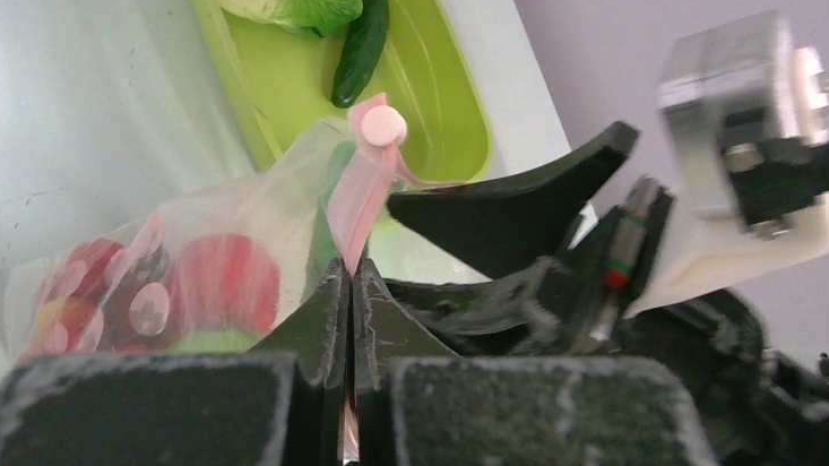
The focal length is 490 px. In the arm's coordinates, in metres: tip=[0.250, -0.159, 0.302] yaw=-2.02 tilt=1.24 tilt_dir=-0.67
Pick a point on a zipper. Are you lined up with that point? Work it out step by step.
Zipper: pixel (364, 199)
Going straight down, the gripper lands at: (155, 323)
Gap right in the image ≈ 0.001 m
Gap up in the image ≈ 0.021 m
Image right, in the arm's axes = (cos(yaw), sin(yaw)) = (cos(-2.02), sin(-2.02)) = (-0.434, -0.901)
Image up, in the arm's axes = (-sin(yaw), cos(yaw)) = (0.901, -0.434)
Move = gap right × image right + gap up × image up = 0.001 × (-0.434, -0.901) + 0.021 × (0.901, -0.434) = (0.018, -0.010) m
Target = tip + move = (0.250, -0.159) + (0.018, -0.010) = (0.268, -0.169) m
Length of the move = √(0.018² + (-0.010)²) = 0.021 m
Lined up (within 0.02 m)? 0.021 ≥ 0.02, so no
